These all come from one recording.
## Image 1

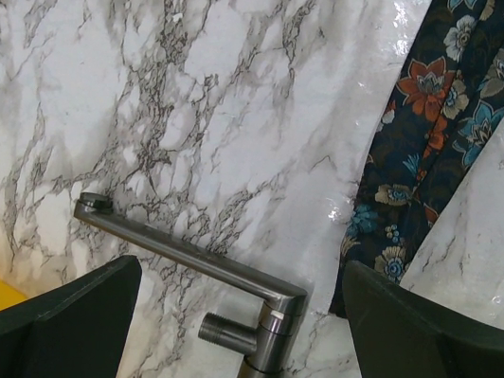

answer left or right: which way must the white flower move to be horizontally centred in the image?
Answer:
left
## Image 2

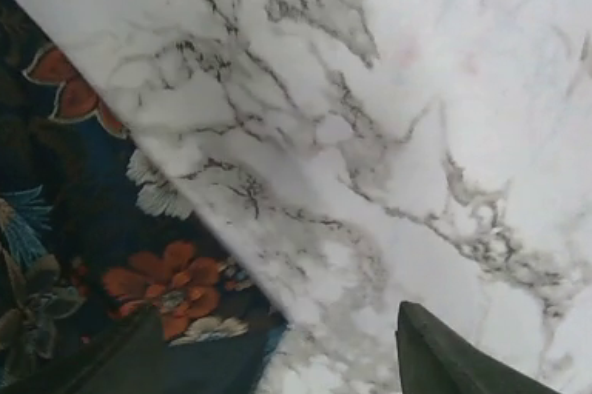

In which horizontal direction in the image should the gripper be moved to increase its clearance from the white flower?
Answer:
right
